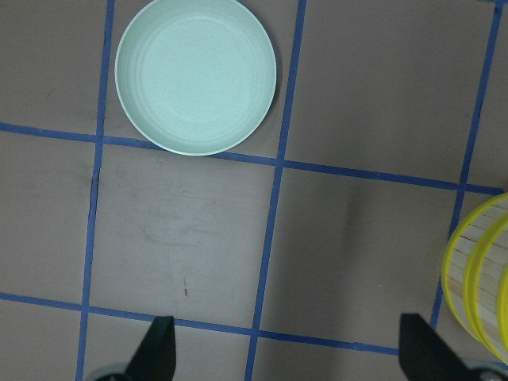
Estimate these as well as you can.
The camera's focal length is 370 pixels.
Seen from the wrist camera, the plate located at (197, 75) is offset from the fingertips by 0.089 m left.
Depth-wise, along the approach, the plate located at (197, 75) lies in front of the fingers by 0.334 m.
